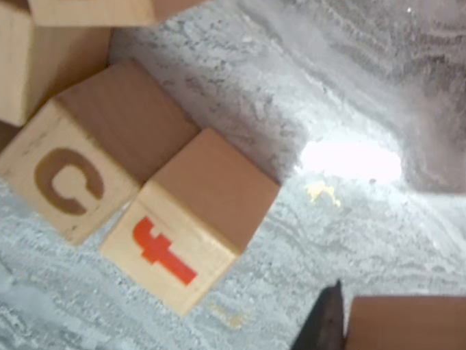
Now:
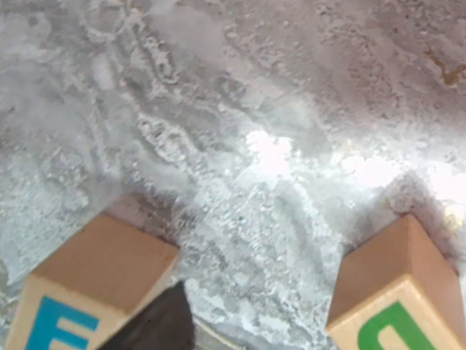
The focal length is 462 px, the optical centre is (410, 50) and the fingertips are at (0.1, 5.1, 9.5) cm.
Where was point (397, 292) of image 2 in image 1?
out of view
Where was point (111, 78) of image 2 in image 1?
out of view
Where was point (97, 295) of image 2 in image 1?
out of view
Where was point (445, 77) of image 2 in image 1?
[229, 321]
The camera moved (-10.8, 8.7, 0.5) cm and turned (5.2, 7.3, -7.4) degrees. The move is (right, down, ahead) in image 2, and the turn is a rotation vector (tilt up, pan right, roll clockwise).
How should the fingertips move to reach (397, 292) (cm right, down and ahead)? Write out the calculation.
Match in image 1: out of view, so can't triangulate
Depth ≈ 12.6 cm
Right of the camera ≈ -0.4 cm
Down from the camera ≈ 6.2 cm
Offset = (right, down, depth) − fingertips = (-0.4, 6.2, 12.6) − (0.1, 5.1, 9.5) = (-0.5, 1.1, 3.1) cm
Would closing now pinch that exact spot? no
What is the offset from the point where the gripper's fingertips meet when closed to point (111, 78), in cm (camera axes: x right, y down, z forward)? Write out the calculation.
Match in image 1: out of view, so can't triangulate
Depth ≈ 14.4 cm
Right of the camera = (x − centre x) × depth / focal length = (111 − 410) × 14.4 / 462 = -9.3 cm
Down from the camera = (y − centre y) × depth / focal length = (78 − 50) × 14.4 / 462 = 0.9 cm
Offset = (right, down, depth) − fingertips = (-9.3, 0.9, 14.4) − (0.1, 5.1, 9.5) = (-9.4, -4.2, 4.9) cm
Would closing now pinch that exact spot? no
